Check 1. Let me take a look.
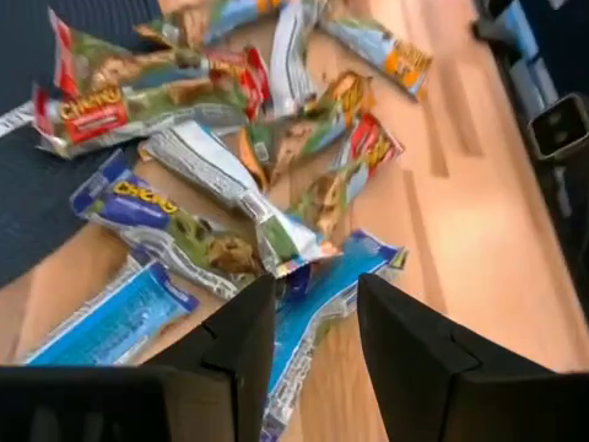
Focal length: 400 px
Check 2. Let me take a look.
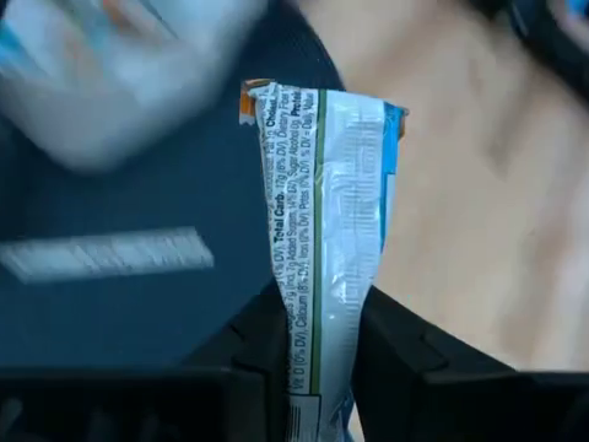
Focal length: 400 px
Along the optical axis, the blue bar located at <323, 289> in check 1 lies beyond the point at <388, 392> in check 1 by 12.2 cm.
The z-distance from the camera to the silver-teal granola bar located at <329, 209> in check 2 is 8.8 cm.
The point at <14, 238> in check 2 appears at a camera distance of 18.9 cm.
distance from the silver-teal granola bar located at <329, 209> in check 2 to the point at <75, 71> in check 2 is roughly 21.7 cm
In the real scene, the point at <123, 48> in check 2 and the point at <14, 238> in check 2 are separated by 13.5 cm, point to point.
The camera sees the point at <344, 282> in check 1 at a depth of 20.6 cm.
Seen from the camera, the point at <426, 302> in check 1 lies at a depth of 25.6 cm.
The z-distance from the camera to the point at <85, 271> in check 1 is 19.0 cm.
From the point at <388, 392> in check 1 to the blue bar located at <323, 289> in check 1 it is 12.2 cm.
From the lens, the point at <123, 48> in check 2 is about 24.7 cm away.
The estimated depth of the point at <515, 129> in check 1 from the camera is 37.6 cm.
